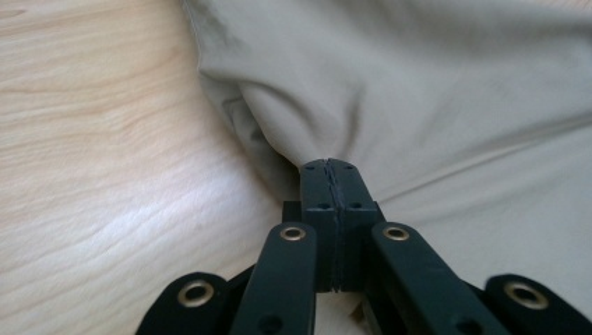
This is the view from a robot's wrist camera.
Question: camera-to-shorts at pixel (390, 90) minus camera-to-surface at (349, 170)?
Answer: 8.0 cm farther.

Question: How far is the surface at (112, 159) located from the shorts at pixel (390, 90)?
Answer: approx 16.5 cm

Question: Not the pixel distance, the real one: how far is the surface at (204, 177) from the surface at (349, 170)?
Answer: About 8.1 cm apart.

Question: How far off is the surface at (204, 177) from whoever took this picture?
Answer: Approximately 15.8 cm.

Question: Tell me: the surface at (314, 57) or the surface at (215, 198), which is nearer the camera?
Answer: The surface at (215, 198), it seems.

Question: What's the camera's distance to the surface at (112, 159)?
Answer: I'd say 15.4 cm.

